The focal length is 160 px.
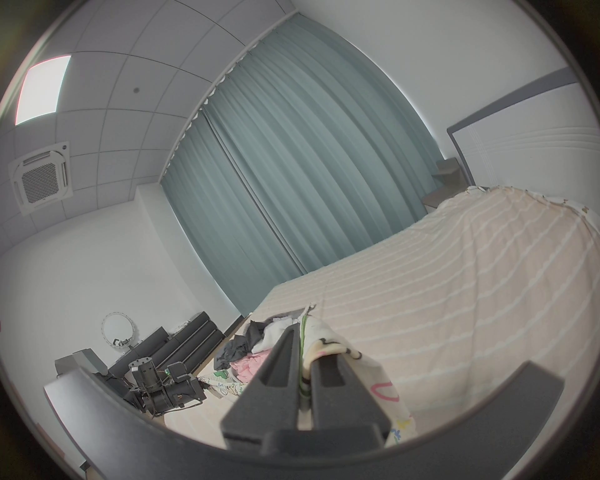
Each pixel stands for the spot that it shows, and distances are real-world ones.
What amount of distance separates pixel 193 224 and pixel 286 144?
1.903 meters

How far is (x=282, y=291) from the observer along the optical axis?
4.725 feet

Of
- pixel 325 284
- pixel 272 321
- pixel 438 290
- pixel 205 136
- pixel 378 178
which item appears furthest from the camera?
pixel 205 136

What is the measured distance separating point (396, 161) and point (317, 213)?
863mm

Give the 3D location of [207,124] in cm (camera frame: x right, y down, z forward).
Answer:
(-120.2, -148.9, 163.5)

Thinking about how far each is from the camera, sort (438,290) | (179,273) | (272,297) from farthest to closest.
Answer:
(179,273), (272,297), (438,290)

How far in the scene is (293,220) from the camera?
1.643 meters

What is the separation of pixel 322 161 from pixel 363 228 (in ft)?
2.339

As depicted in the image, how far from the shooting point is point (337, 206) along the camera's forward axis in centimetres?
144.3

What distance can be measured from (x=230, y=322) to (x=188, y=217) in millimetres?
1855

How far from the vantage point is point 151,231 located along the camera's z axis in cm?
207.9

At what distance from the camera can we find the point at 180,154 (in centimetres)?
195.3

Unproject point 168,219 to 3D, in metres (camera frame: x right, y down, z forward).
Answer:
(-2.232, -0.351, 2.271)

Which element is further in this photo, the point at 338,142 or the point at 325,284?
the point at 338,142

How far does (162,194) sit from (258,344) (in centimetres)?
312.0

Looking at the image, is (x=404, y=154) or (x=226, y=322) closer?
(x=404, y=154)

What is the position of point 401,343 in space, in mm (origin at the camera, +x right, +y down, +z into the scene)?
(292, 298, 368)

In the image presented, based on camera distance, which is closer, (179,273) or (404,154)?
(404,154)

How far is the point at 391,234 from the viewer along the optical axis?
52.89 inches

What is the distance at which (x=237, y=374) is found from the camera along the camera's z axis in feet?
1.746

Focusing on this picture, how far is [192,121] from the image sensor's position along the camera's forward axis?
169.8cm

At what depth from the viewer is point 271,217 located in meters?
1.722

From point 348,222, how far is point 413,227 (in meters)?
0.601
